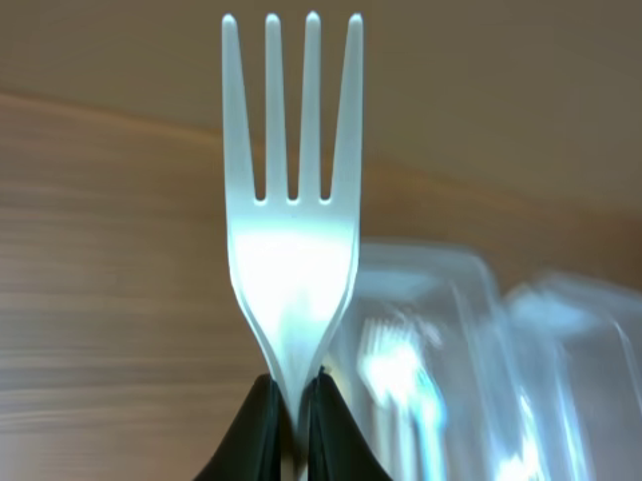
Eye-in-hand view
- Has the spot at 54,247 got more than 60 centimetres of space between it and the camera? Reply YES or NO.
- NO.
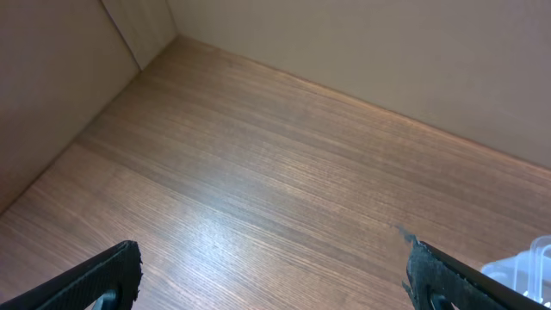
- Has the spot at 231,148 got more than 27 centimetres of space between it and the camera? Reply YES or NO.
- YES.
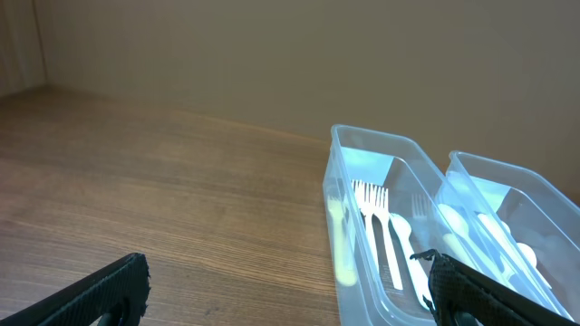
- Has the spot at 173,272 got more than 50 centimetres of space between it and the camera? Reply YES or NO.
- NO.
